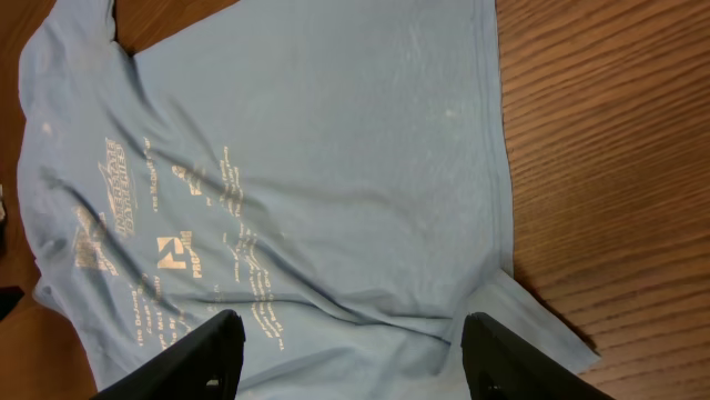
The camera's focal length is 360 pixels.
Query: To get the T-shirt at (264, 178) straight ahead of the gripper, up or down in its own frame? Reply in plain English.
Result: You'd move down.
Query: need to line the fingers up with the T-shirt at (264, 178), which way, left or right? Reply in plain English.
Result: That's left.
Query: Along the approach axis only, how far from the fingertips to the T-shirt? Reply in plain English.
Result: 25.7 cm ahead.
